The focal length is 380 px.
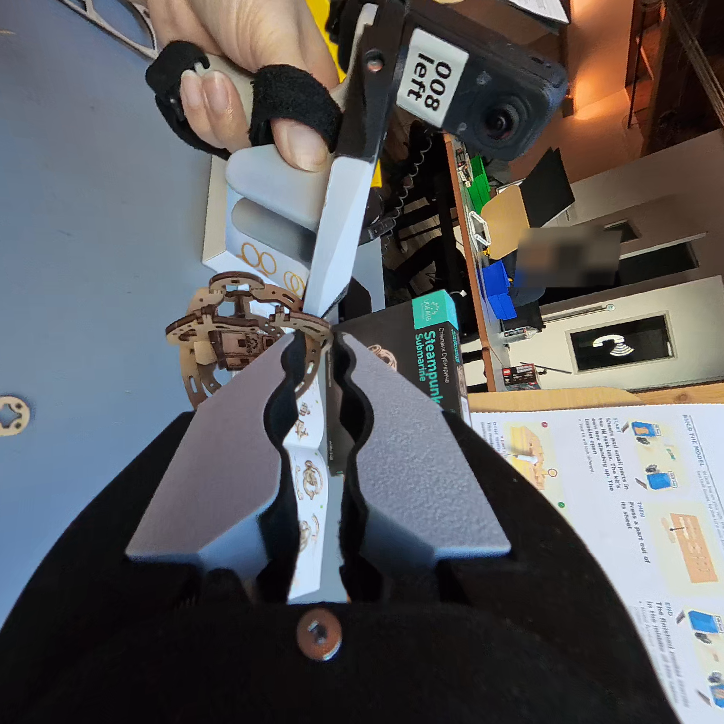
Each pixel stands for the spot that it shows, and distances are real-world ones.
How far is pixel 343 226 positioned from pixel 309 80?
0.055 meters

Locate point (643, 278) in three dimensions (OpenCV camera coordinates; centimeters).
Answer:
(292.1, -88.2, 438.0)

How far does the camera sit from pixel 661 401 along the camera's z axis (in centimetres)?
236.9

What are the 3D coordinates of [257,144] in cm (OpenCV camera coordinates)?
(-4.5, -9.1, 15.7)

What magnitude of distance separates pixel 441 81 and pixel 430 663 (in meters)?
0.246

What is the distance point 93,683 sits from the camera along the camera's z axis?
0.042 meters

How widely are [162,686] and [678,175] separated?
19.504 ft

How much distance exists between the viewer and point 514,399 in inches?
18.87

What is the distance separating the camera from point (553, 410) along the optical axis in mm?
470

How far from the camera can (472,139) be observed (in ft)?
0.735

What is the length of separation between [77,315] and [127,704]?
10.63 inches

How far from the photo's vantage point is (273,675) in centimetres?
4.5

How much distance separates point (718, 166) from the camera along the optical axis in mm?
4356

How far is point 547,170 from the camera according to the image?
189.3cm

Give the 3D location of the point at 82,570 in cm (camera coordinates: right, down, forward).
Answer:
(-4.5, 3.3, 5.6)

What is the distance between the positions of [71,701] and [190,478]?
37 millimetres

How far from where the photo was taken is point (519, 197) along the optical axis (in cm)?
204.8
